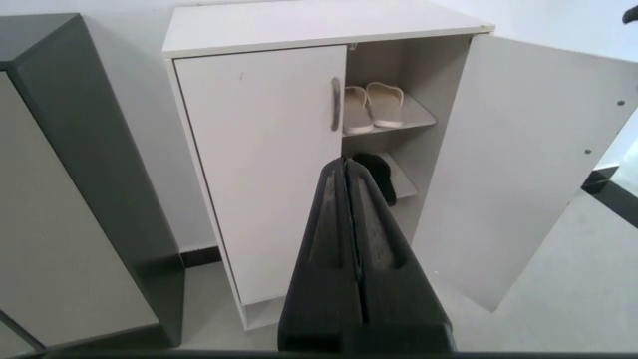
For this image, determine the depth of the point at (103, 329). Answer in a sentence.
I'd say 29.8 in.

between the point at (277, 56) and the black slippers at (386, 179) which is further from camera
Tell me briefly.
Probably the black slippers at (386, 179).

Find the distance between the point at (53, 93) and the camera. Answer in a sentence.
The camera is 19.0 in from the point at (53, 93).

Work out which of the point at (481, 183) and the point at (544, 289) is closer to the camera. Tell me briefly.
Closer: the point at (481, 183)

What distance separates the point at (117, 191) from the camera? Answer in a sentence.
The camera is 25.9 in from the point at (117, 191).

Report the depth value at the point at (497, 163). Tell me briefly.
26.1 in.

